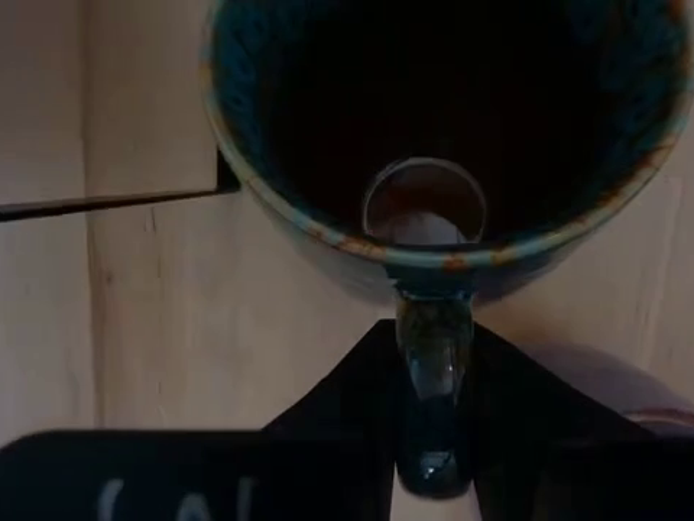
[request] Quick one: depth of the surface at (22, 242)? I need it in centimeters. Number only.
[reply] 23.0
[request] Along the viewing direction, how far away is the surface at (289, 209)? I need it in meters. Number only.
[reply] 0.069
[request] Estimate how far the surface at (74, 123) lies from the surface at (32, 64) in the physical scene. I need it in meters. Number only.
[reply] 0.029
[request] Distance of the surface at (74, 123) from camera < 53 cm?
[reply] Yes.
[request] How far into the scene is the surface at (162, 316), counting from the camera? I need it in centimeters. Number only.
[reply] 23.2
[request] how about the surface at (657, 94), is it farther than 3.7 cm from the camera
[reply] Yes.
